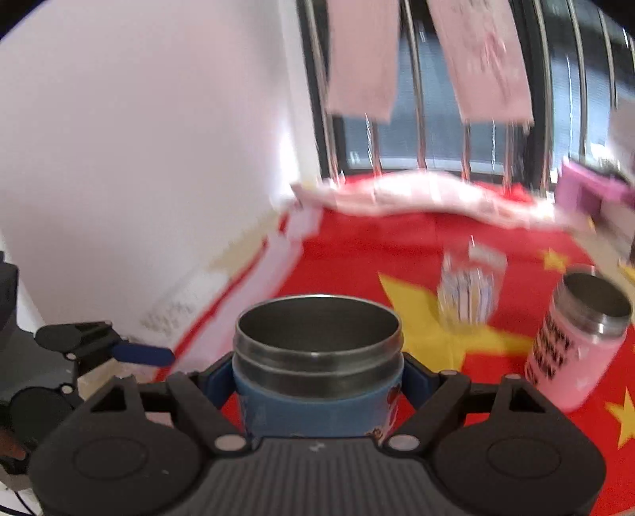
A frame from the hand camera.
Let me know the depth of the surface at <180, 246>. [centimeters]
47.8

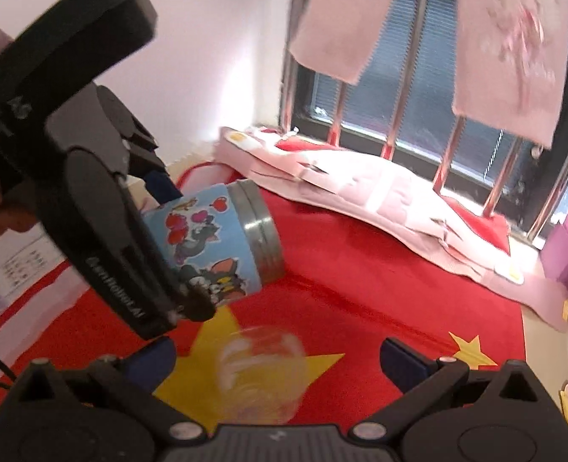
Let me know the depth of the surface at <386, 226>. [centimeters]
47.1

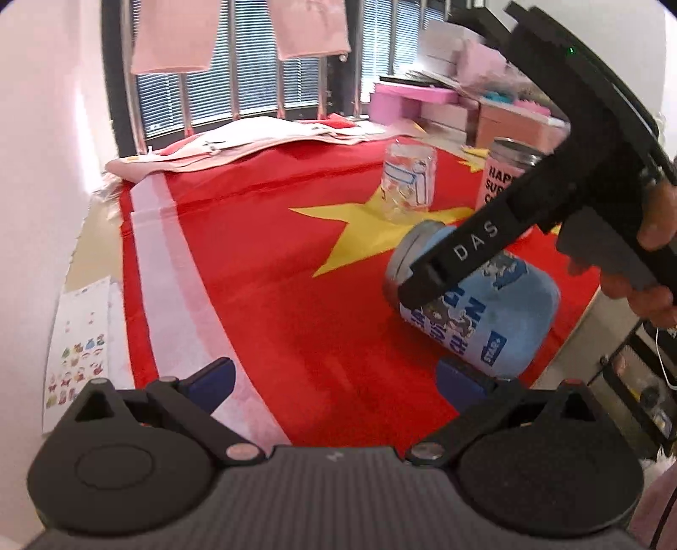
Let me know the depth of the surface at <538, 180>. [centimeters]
10.0

